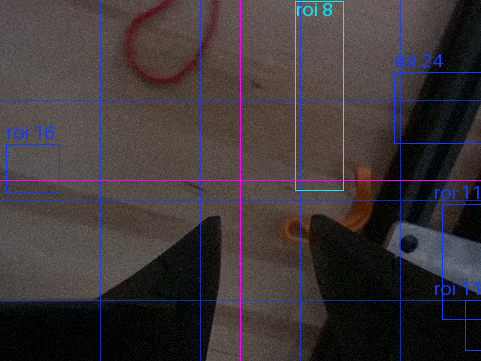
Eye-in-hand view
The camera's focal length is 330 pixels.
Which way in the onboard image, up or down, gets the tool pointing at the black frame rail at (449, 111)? up
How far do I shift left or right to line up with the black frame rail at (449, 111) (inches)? right by 3.4 inches
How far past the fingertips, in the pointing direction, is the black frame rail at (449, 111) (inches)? 2.3 inches
